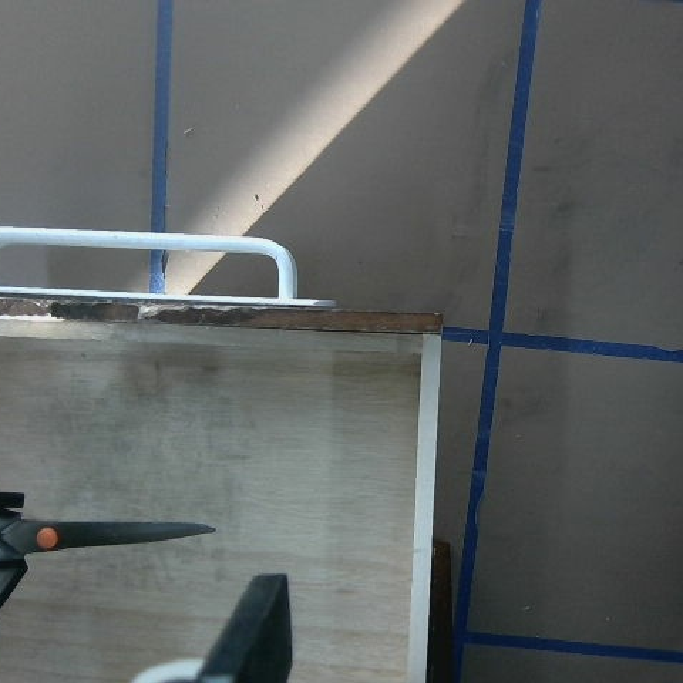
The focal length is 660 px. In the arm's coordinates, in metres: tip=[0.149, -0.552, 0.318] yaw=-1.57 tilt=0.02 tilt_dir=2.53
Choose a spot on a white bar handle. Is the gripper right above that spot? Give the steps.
White bar handle: pixel (4, 235)
Where the gripper would land: (462, 371)
Gap right in the picture ≈ -0.227 m
Gap up in the picture ≈ 0.097 m
Picture right, in the arm's axes = (cos(yaw), sin(yaw)) = (cos(-1.57), sin(-1.57)) = (0.001, -1.000)
Picture up, in the arm's axes = (-sin(yaw), cos(yaw)) = (1.000, 0.001)
Move = gap right × picture right + gap up × picture up = -0.227 × (0.001, -1.000) + 0.097 × (1.000, 0.001) = (0.097, 0.227) m
Target = tip + move = (0.149, -0.552) + (0.097, 0.227) = (0.246, -0.325) m
Distance to move = √(0.097² + 0.227²) = 0.247 m
Lined up (within 0.02 m)? 0.247 ≥ 0.02, so no
